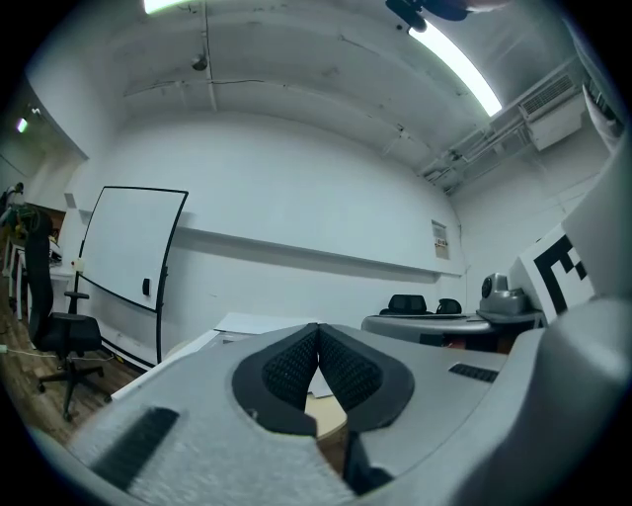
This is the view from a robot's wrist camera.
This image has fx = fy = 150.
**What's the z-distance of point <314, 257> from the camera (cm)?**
133.0 cm

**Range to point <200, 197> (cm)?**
101.3 cm

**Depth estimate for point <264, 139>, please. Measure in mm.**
1296 mm

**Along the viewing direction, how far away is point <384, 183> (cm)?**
165.7 cm

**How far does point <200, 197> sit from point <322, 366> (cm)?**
143.8 cm

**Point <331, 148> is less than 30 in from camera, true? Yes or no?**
no

